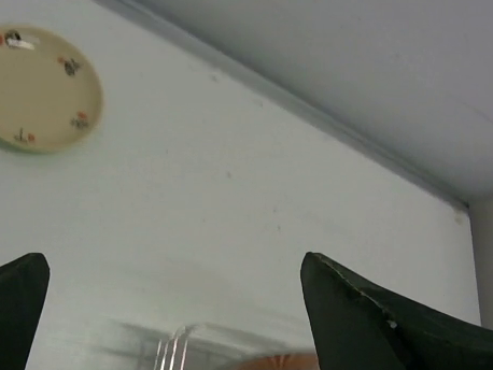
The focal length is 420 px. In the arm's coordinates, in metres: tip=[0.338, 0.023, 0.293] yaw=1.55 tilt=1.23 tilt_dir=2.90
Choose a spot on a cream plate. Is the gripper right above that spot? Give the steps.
Cream plate: pixel (30, 86)
Where the gripper would land: (22, 309)
Offset right in the picture: about -0.017 m
Offset up in the picture: about 0.232 m
Picture right, in the arm's axes = (cos(yaw), sin(yaw)) = (cos(1.55), sin(1.55)) = (0.021, 1.000)
Picture up, in the arm's axes = (-sin(yaw), cos(yaw)) = (-1.000, 0.021)
Move = offset right * picture right + offset up * picture up = -0.017 * (0.021, 1.000) + 0.232 * (-1.000, 0.021) = (-0.232, -0.012) m
Goal = tip + move = (0.338, 0.023) + (-0.232, -0.012) = (0.106, 0.011) m
Length of the move = sqrt((-0.232)^2 + (-0.012)^2) = 0.232 m
Lined up (within 0.02 m)? 0.232 >= 0.02, so no
